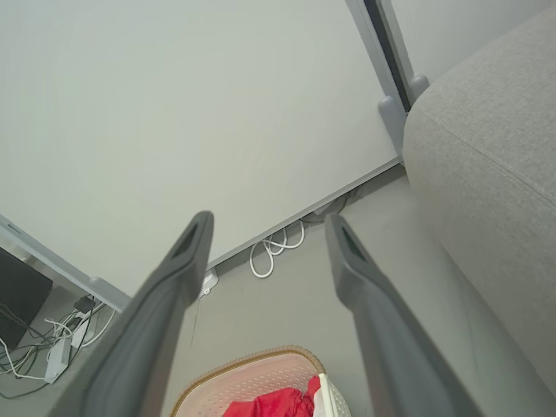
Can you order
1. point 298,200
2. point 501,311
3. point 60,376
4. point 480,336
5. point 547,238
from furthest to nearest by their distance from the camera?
1. point 60,376
2. point 298,200
3. point 480,336
4. point 501,311
5. point 547,238

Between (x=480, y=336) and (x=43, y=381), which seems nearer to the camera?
(x=480, y=336)

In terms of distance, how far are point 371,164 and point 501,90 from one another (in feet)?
1.506

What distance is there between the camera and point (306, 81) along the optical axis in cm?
60.4

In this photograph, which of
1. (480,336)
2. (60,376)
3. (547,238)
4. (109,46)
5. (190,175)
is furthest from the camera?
(60,376)

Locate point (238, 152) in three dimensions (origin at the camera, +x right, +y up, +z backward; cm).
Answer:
(-9.4, 13.4, -67.5)

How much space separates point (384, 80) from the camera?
24.58 inches

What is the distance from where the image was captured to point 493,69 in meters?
0.308

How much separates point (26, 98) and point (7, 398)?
1.355 m

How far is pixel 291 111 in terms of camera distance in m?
0.636

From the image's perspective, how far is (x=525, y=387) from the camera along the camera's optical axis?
14.75 inches

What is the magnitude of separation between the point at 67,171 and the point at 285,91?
1.775ft

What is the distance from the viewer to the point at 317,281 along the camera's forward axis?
70.0cm

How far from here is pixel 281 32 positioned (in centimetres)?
54.7

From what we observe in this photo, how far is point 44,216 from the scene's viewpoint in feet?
2.326

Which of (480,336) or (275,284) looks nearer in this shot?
(480,336)

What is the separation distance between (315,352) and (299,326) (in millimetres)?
76

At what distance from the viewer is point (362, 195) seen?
0.834m

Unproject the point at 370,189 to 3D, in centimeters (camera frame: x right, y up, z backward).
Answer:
(26.8, 5.5, -83.2)

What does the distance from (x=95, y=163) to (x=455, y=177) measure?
0.708m

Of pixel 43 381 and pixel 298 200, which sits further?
pixel 43 381

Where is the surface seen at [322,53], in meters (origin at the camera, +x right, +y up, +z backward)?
(0.090, 0.318, -0.577)

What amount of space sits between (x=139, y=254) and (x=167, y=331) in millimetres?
844
